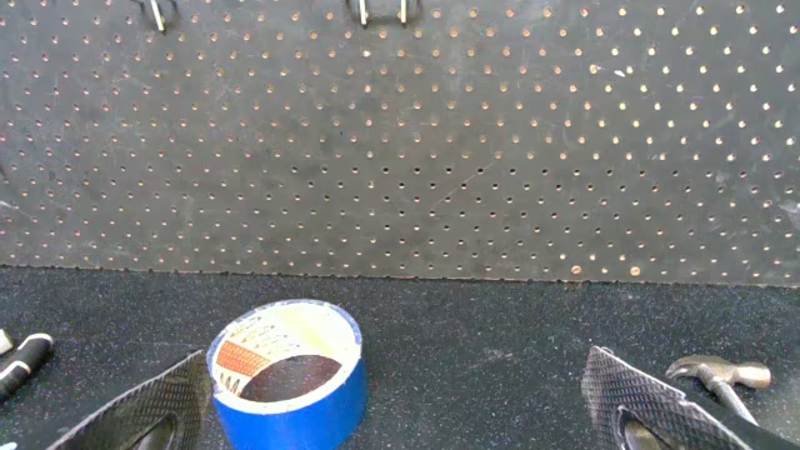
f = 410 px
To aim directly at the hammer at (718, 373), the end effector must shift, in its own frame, down.
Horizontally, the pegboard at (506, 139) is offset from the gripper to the right.
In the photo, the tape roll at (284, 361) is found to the left of the gripper.
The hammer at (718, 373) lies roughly 27.5 centimetres from the fingertips.
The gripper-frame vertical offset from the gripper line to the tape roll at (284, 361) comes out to 15.3 centimetres down.
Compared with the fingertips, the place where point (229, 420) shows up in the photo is lower.
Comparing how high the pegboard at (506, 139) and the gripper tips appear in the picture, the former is higher.
